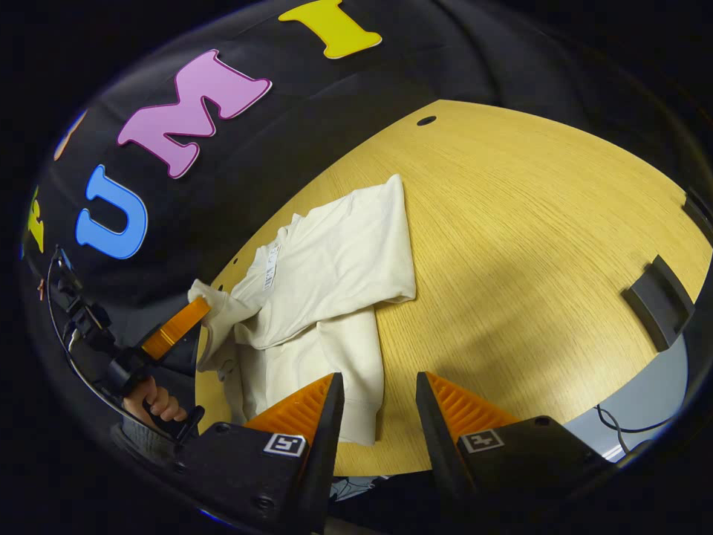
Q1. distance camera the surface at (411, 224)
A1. About 31.7 cm

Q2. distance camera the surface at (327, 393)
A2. About 11.7 cm

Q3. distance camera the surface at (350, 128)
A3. About 57.5 cm

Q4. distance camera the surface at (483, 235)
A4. About 23.2 cm

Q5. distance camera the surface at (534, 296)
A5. About 16.5 cm

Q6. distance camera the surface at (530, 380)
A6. About 12.9 cm

